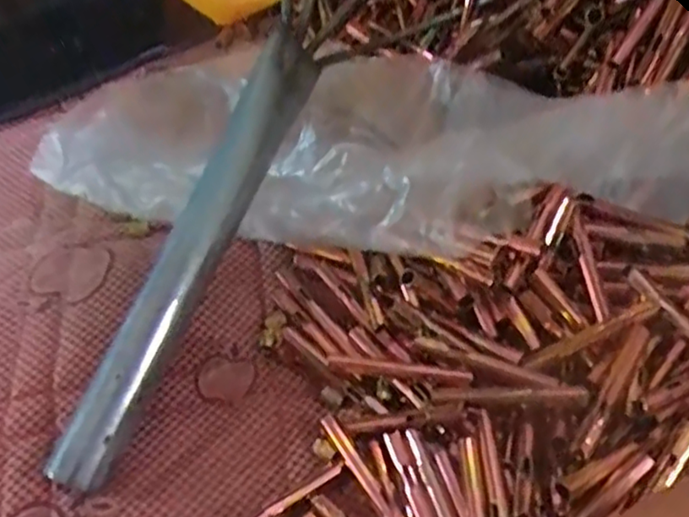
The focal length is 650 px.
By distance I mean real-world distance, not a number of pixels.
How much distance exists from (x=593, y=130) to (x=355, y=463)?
7.07 inches

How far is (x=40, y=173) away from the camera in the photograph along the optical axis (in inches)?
12.70

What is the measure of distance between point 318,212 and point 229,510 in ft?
0.420

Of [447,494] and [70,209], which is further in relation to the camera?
[70,209]

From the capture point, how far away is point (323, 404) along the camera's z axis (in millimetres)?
272

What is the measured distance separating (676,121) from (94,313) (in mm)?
274

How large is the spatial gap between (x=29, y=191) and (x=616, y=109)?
0.964 ft

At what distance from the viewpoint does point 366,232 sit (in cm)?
28.7

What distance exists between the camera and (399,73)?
346mm

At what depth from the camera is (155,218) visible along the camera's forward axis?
12.72 inches

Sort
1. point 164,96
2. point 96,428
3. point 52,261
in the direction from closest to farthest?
point 96,428, point 52,261, point 164,96

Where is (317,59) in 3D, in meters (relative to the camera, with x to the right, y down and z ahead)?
(-0.014, -0.102, 0.334)

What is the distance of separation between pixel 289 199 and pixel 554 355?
0.437 ft

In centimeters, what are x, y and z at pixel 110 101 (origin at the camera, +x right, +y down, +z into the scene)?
(-12.1, -8.1, 33.6)

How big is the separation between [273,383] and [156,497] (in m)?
0.065

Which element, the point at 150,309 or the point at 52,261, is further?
the point at 52,261

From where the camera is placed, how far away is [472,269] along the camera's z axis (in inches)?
10.72

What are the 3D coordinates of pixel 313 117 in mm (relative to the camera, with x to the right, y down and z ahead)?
(-15, -70, 326)

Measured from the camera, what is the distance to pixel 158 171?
0.331 meters

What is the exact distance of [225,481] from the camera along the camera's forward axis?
0.832 ft

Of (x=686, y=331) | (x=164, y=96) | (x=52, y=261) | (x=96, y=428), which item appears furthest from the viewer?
(x=164, y=96)

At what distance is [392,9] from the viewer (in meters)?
0.412
